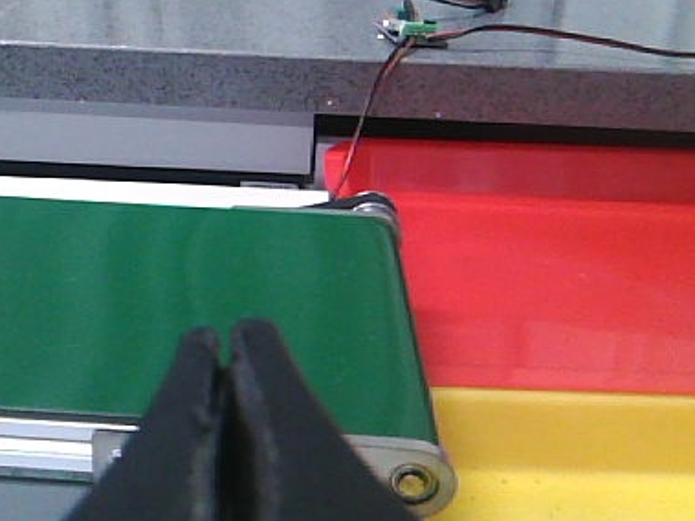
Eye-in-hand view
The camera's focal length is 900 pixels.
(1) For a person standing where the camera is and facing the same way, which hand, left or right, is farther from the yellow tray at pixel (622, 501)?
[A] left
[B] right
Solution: A
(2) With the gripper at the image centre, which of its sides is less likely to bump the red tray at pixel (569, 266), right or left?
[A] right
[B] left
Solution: B
